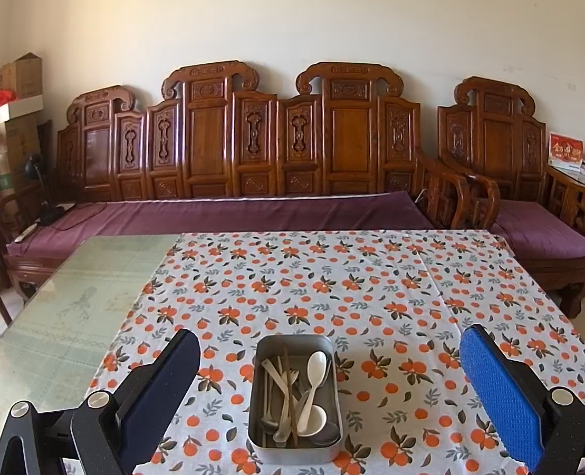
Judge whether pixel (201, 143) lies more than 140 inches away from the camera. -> no
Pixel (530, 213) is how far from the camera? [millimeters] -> 1269 millimeters
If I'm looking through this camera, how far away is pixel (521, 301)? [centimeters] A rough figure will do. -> 61 centimeters
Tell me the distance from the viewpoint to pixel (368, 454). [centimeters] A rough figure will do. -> 36 centimeters
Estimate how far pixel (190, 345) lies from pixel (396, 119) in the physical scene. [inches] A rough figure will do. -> 62 inches
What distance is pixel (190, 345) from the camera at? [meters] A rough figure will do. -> 0.11 meters
